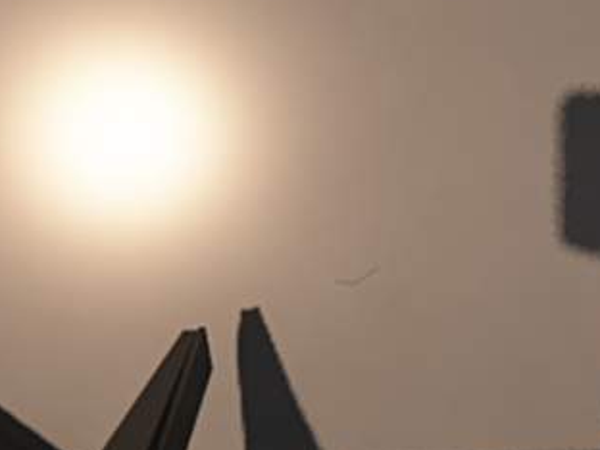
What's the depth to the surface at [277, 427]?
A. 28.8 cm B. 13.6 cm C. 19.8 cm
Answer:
C
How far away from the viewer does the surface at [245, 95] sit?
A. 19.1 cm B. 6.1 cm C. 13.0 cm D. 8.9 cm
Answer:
A
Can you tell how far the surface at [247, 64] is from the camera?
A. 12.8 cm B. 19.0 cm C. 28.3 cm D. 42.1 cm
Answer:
B
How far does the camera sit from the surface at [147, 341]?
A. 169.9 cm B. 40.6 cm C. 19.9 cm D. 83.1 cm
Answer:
C
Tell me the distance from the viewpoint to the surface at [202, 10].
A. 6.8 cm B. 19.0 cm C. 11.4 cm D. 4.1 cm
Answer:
B
